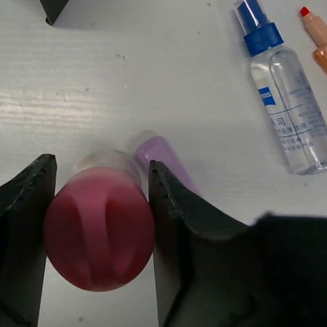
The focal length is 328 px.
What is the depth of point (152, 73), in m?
0.240
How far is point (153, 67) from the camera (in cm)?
24.0
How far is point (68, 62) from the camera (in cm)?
23.8
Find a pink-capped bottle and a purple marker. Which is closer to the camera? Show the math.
Pink-capped bottle: at (99, 231), depth ≈ 9.7 cm
Purple marker: at (158, 148), depth ≈ 23.2 cm
Comparison: 9.7 < 23.2
Answer: pink-capped bottle
